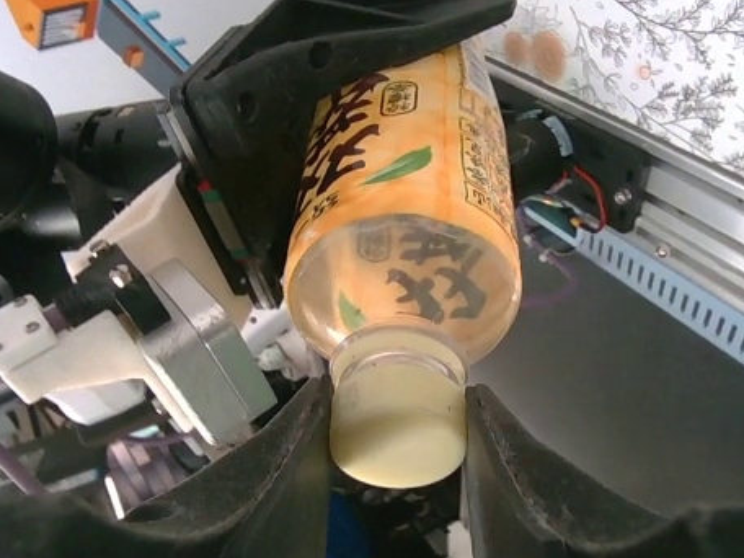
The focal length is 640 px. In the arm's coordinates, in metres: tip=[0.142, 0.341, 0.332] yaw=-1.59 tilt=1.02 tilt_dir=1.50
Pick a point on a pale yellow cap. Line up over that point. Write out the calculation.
Pale yellow cap: at (397, 420)
Where the gripper would land: (469, 357)
Gap right in the image: about 0.016 m (as if seen from straight overhead; perspective puts the point's pixel left of the landing spot)
Gap up in the image: about 0.017 m (as if seen from straight overhead; perspective puts the point's pixel below the landing spot)
Image right, in the arm's axes = (cos(yaw), sin(yaw)) = (cos(-1.59), sin(-1.59)) = (-0.019, -1.000)
Image up, in the arm's axes = (-sin(yaw), cos(yaw)) = (1.000, -0.019)
Move = gap right * image right + gap up * image up = 0.016 * (-0.019, -1.000) + 0.017 * (1.000, -0.019) = (0.017, -0.016) m
Target = tip + move = (0.142, 0.341) + (0.017, -0.016) = (0.159, 0.325) m
Length of the move = sqrt(0.017^2 + (-0.016)^2) = 0.023 m
Already lined up (within 0.02 m)? 0.023 >= 0.02, so no
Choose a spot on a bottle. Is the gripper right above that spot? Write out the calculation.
Bottle: at (405, 198)
Where the gripper would land: (469, 357)
Gap right in the image: about -0.022 m
Gap up in the image: about 0.037 m
Image right, in the arm's axes = (cos(yaw), sin(yaw)) = (cos(-1.59), sin(-1.59)) = (-0.019, -1.000)
Image up, in the arm's axes = (-sin(yaw), cos(yaw)) = (1.000, -0.019)
Move = gap right * image right + gap up * image up = -0.022 * (-0.019, -1.000) + 0.037 * (1.000, -0.019) = (0.037, 0.021) m
Target = tip + move = (0.142, 0.341) + (0.037, 0.021) = (0.179, 0.362) m
Length of the move = sqrt(0.037^2 + 0.021^2) = 0.043 m
Lined up (within 0.02 m)? 0.043 >= 0.02, so no
